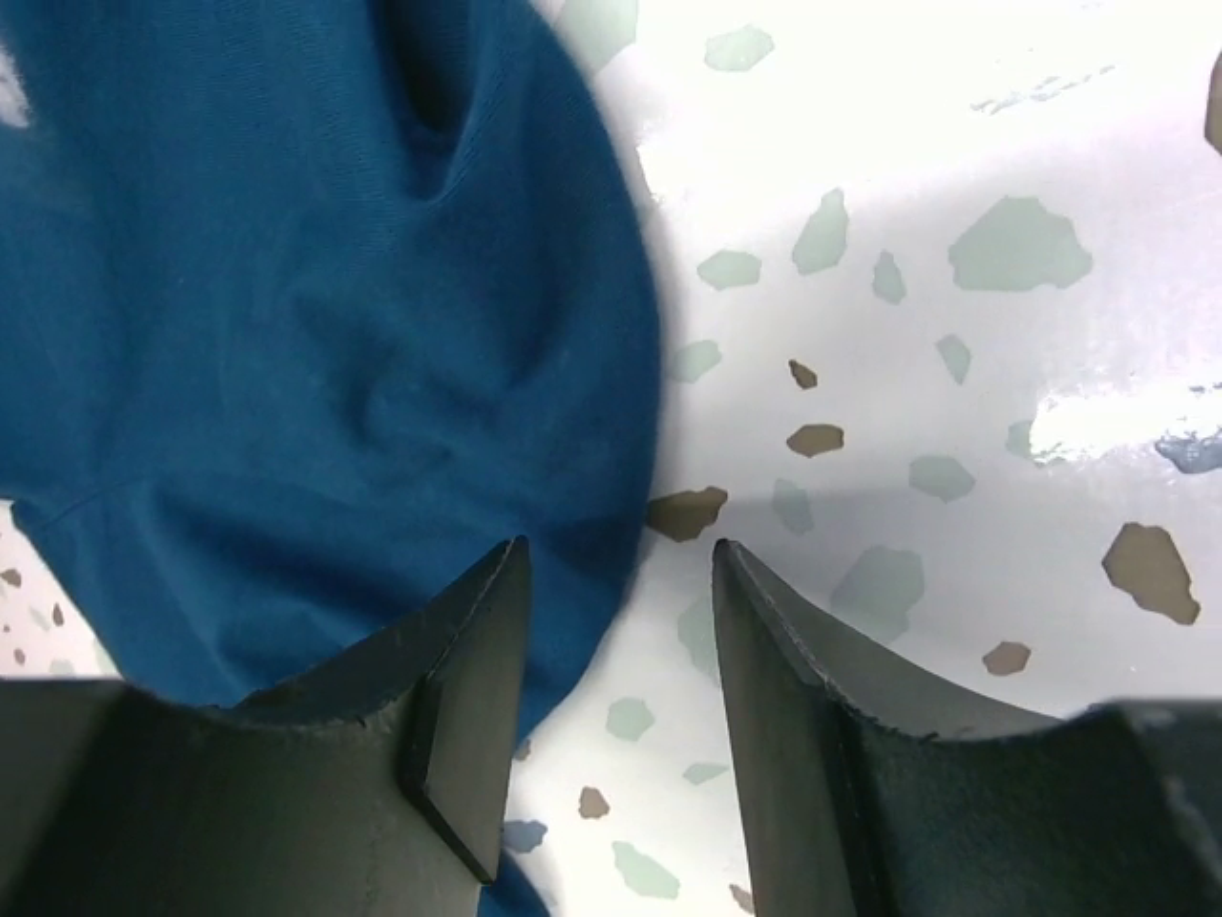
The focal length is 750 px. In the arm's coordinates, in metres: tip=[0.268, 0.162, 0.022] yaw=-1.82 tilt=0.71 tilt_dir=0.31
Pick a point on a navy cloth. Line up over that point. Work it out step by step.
Navy cloth: pixel (329, 304)
Going straight down, the gripper lands at: (642, 540)
Gap right in the picture ≈ -0.062 m
Gap up in the picture ≈ 0.048 m
Picture right, in the arm's axes = (cos(yaw), sin(yaw)) = (cos(-1.82), sin(-1.82)) = (-0.247, -0.969)
Picture up, in the arm's axes = (-sin(yaw), cos(yaw)) = (0.969, -0.247)
Move = gap right × picture right + gap up × picture up = -0.062 × (-0.247, -0.969) + 0.048 × (0.969, -0.247) = (0.062, 0.048) m
Goal = tip + move = (0.268, 0.162) + (0.062, 0.048) = (0.330, 0.210) m
Distance to move = √(0.062² + 0.048²) = 0.078 m
Lined up before moving (within 0.02 m)? 0.078 ≥ 0.02, so no
